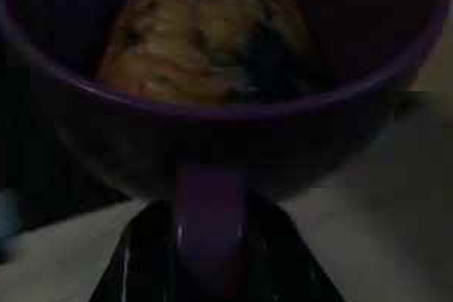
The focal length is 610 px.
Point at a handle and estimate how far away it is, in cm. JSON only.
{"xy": [209, 202], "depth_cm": 9.2}
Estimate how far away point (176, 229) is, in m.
0.089
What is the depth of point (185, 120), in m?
0.092
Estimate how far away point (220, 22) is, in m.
0.141
